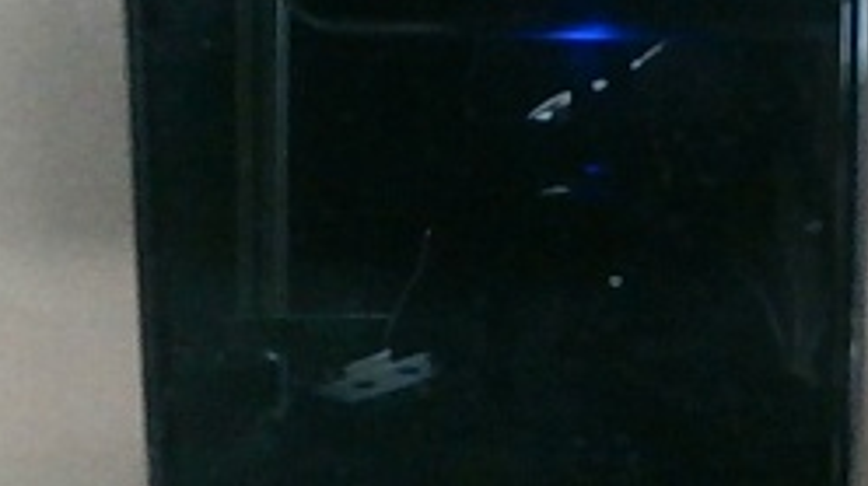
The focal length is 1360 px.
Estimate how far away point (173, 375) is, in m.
0.132
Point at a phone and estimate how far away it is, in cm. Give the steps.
Position in the image: (502, 138)
Opposite edges: (148, 413), (854, 409)
Apparent span = sqrt((854 - 148)**2 + (413 - 409)**2) = 706 px
Physical span ~ 6.9 cm
Depth = focal length * physical span / apparent span = 1360 * 6.9 / 706 = 13.3 cm
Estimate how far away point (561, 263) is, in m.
0.127
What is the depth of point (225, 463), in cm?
13.3
